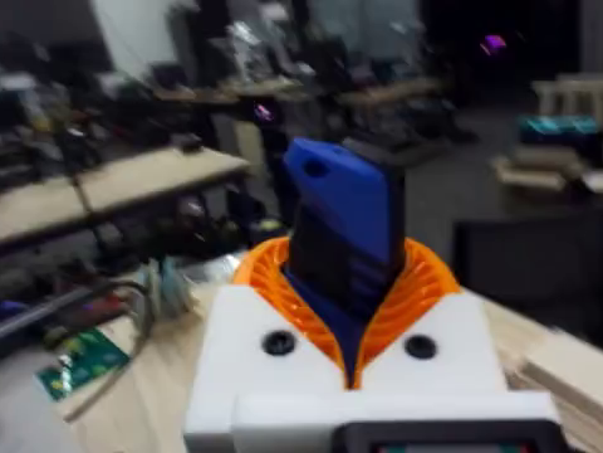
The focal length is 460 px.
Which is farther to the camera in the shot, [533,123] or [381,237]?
[533,123]

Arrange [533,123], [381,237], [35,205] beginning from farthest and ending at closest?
[533,123], [35,205], [381,237]

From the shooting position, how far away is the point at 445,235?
2.996m

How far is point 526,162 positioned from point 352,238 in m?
3.410

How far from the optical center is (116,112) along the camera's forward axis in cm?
506.2

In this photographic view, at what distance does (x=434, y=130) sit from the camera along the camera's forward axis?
5.143m

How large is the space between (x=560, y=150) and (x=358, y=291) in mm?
3395

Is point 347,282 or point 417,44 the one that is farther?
point 417,44

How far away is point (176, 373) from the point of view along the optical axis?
29.23 inches

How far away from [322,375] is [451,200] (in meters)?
3.647

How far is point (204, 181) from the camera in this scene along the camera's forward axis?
6.981 ft

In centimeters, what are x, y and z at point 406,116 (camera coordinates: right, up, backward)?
(120.3, 126.1, -516.5)

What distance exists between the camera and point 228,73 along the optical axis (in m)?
5.411

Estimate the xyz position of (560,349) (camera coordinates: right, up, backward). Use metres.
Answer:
(0.332, -0.158, -0.565)

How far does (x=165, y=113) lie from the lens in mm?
5195

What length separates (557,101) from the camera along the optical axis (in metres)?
3.332

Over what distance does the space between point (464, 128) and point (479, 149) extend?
994mm

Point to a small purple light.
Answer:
(493, 45)
